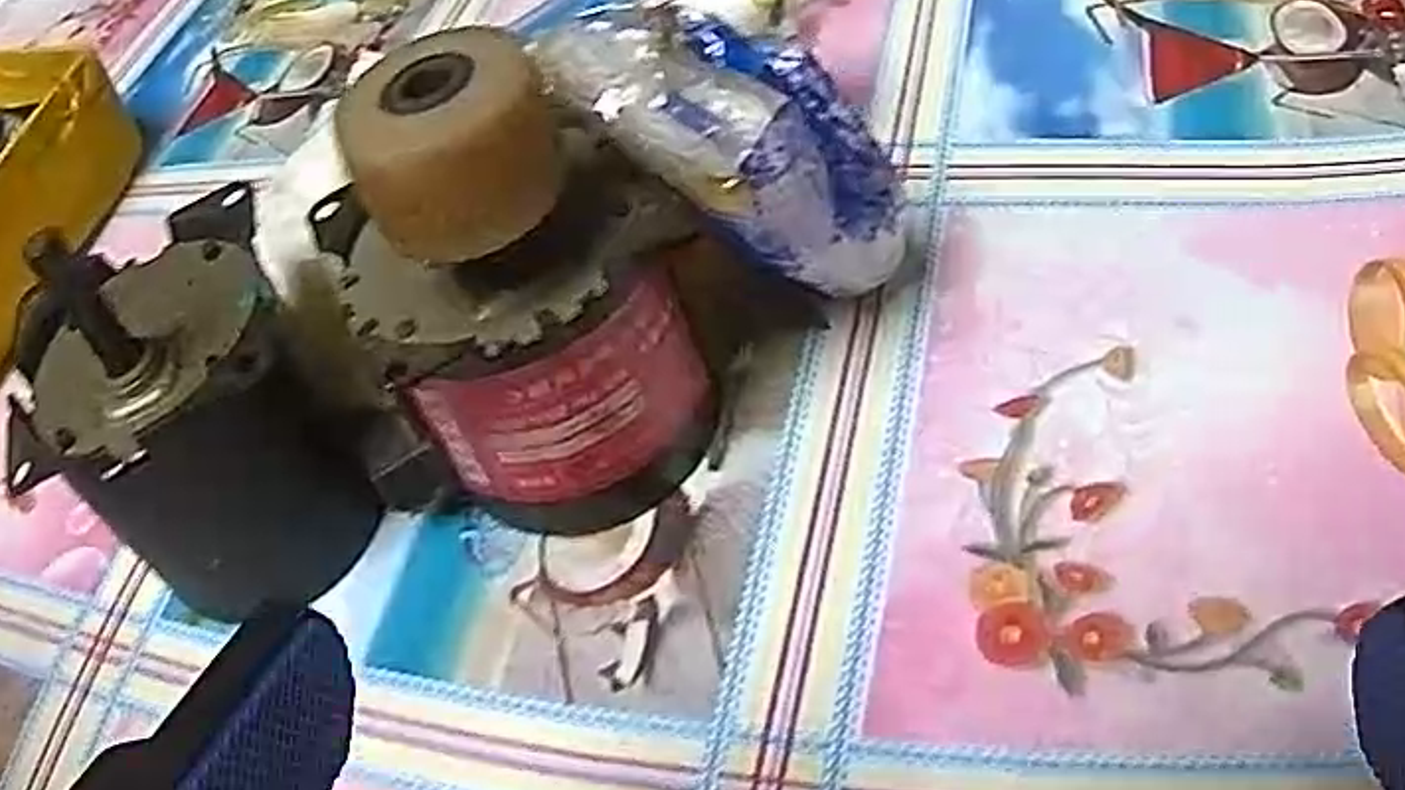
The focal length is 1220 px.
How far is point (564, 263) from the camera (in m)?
0.170
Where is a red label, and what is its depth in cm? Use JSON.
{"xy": [546, 433], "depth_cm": 17.6}
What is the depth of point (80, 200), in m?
0.274
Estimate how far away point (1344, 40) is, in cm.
25.2
